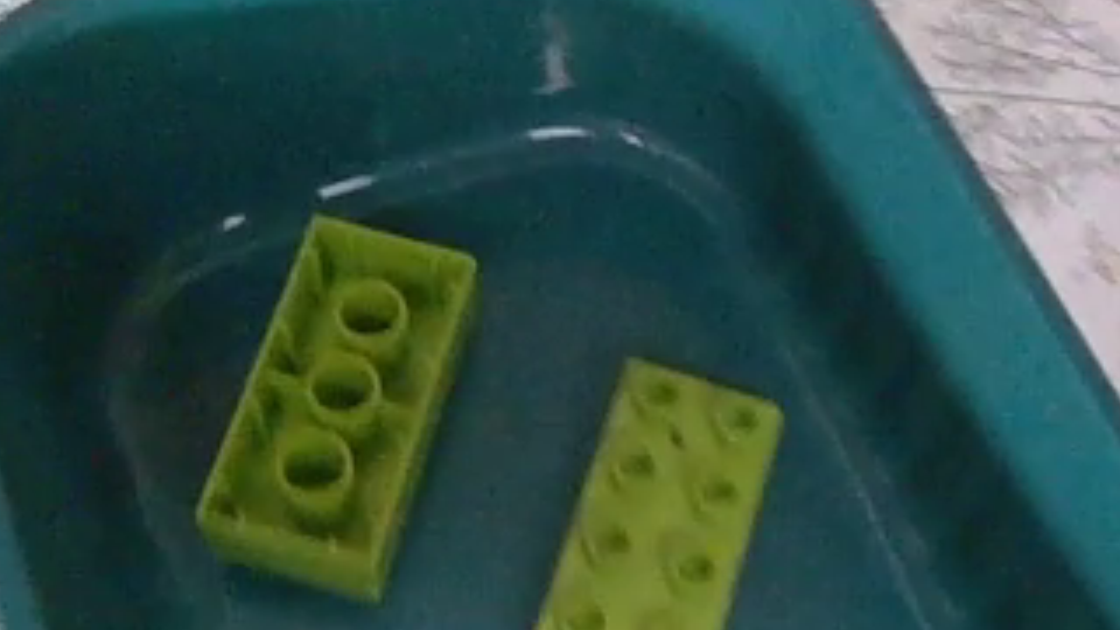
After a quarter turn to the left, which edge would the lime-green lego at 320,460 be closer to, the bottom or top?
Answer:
bottom
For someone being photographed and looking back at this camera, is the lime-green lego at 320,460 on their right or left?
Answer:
right
